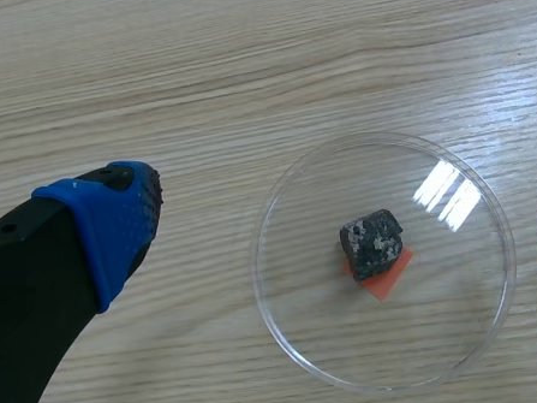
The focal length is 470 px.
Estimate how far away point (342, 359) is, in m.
0.167
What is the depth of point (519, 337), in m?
0.162
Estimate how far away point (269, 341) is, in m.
0.172
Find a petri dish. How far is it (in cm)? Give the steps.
Position in the image: (407, 342)
Opposite edges: (251, 263), (514, 263)
Span in pixels = 514 - 251 = 263 px
True span ≈ 9.7 cm
Distance = focal length * true span / span in pixels = 470 * 9.7 / 263 = 17.3 cm
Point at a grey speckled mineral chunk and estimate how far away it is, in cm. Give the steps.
Position in the image: (370, 239)
Opposite edges: (364, 216), (384, 271)
Span in pixels = sqrt((384 - 364)^2 + (271 - 216)^2) = 59 px
True span ≈ 2.0 cm
Distance = focal length * true span / span in pixels = 470 * 2.0 / 59 = 15.9 cm
